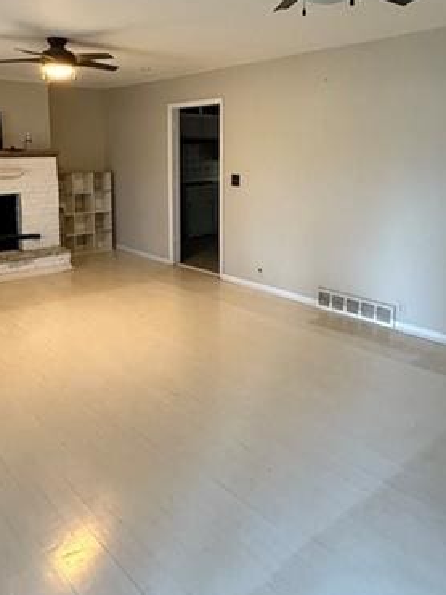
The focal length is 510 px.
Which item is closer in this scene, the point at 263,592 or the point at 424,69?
the point at 263,592

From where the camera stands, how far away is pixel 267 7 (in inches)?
116

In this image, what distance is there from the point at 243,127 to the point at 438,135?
2168 millimetres

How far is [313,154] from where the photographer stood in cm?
466

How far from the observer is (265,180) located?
521 cm

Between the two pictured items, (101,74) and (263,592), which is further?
(101,74)

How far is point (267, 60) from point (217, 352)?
9.67 ft

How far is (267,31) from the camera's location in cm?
359

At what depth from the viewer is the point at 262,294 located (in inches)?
215

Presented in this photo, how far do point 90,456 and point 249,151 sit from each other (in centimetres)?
358

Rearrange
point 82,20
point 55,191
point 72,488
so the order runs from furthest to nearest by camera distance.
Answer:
1. point 55,191
2. point 82,20
3. point 72,488

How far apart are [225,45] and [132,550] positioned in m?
3.74

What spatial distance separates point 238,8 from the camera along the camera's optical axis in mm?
2985

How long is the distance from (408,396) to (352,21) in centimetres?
258

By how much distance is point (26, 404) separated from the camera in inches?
128

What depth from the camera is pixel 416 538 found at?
2248 millimetres

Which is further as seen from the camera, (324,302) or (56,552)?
(324,302)

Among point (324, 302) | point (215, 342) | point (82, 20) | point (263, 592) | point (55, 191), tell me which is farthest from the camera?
point (55, 191)

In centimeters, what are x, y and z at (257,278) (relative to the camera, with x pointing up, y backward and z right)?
(27, -561, 38)

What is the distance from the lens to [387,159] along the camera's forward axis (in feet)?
13.5

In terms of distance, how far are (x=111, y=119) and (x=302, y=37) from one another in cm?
405

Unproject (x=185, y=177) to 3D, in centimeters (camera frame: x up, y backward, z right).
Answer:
(179, -712, -54)

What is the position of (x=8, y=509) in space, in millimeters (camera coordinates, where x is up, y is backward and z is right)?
(-879, -2416, -930)
